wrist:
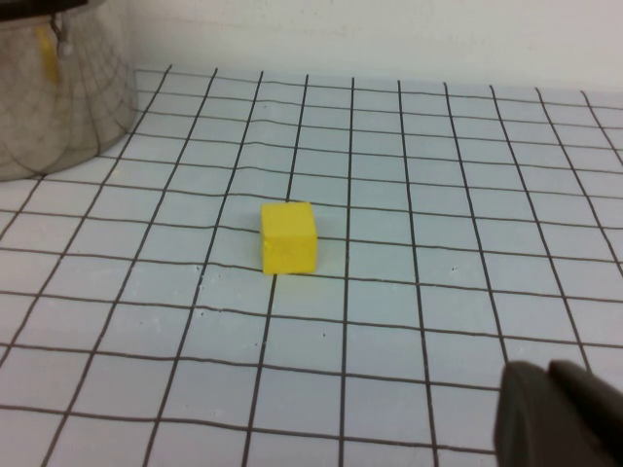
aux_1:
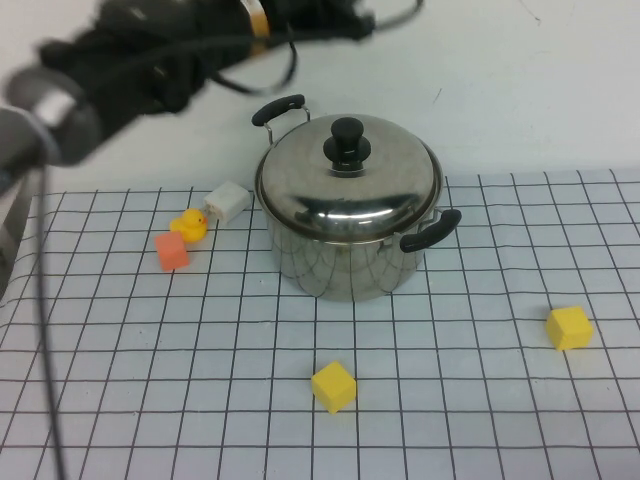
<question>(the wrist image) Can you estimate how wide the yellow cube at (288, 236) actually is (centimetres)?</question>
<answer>approximately 3.7 centimetres</answer>
